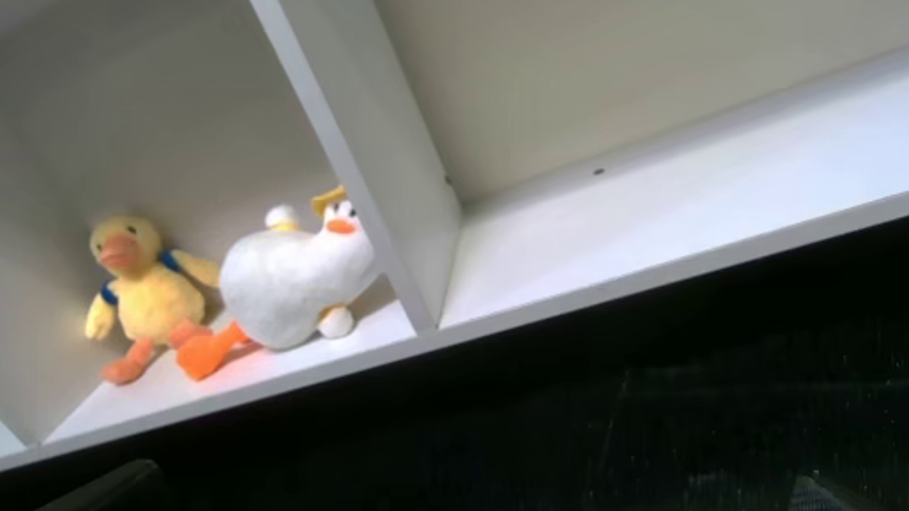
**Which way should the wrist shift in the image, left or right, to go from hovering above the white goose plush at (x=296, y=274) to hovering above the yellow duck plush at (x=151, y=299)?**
left

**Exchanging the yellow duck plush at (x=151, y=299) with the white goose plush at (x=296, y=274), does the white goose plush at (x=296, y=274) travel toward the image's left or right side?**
left

